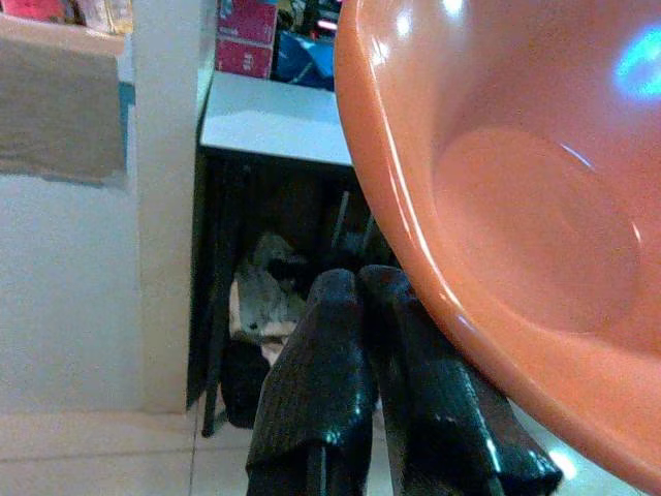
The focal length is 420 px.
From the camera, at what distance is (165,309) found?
795 mm

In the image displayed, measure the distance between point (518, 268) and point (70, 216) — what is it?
0.734 m

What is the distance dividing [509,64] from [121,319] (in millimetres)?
841

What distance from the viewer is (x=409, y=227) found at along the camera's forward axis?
0.208 ft

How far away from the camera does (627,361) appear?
0.342ft

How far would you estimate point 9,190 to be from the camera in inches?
24.88

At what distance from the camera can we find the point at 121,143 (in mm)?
613

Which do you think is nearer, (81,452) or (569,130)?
(569,130)

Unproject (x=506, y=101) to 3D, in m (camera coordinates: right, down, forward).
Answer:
(0.054, -0.046, 0.129)

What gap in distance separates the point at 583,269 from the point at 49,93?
665mm

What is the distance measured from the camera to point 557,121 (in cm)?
13.7

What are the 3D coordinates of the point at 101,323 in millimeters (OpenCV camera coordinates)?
(-444, 145, 798)

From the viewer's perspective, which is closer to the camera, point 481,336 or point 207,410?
point 481,336

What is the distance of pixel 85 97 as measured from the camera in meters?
0.569

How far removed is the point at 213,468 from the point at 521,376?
0.917 meters

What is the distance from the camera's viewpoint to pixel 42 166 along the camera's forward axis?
24.06 inches

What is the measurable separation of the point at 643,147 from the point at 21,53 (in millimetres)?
672

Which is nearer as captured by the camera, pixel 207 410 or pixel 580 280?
pixel 580 280

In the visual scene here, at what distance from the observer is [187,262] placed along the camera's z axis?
0.752 meters

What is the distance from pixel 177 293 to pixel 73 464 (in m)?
0.391

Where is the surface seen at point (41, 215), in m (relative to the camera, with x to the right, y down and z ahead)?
(-0.467, -0.053, 0.665)

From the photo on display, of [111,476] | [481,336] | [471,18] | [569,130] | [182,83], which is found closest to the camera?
[481,336]

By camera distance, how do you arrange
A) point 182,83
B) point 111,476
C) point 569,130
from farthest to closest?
1. point 111,476
2. point 182,83
3. point 569,130
